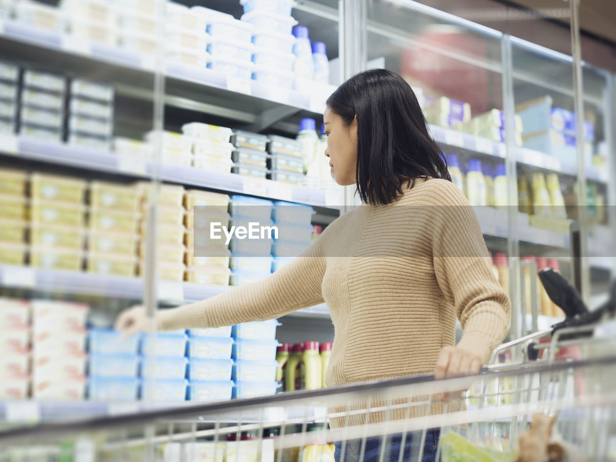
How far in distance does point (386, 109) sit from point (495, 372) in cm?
69

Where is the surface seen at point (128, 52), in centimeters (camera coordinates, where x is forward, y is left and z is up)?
(117, 31, 31)

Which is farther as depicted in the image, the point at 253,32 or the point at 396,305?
the point at 253,32

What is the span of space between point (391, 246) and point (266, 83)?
3.88ft

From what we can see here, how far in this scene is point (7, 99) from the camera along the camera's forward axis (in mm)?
1236

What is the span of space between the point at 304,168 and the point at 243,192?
336 mm

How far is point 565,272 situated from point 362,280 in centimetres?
183

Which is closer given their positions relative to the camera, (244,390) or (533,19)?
(244,390)

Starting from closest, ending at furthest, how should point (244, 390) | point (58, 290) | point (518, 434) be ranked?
point (58, 290) → point (518, 434) → point (244, 390)

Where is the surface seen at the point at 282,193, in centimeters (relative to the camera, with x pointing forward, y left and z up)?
(240, 9, 14)

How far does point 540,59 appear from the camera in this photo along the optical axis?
306 cm

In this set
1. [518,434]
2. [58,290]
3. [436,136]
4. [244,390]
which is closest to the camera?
[58,290]

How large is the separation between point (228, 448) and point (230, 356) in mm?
345

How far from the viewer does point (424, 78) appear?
310 cm

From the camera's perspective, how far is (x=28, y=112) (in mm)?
1138

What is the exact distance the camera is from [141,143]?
114 centimetres

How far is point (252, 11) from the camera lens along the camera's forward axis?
2520 mm

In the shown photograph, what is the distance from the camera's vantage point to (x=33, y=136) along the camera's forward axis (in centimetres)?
111

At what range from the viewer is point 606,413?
38.1 inches

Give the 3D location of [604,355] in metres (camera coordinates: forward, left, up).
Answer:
(0.94, -0.41, -0.17)

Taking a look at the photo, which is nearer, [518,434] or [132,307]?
[132,307]

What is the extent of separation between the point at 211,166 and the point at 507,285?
1553 mm

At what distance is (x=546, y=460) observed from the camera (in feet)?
3.74
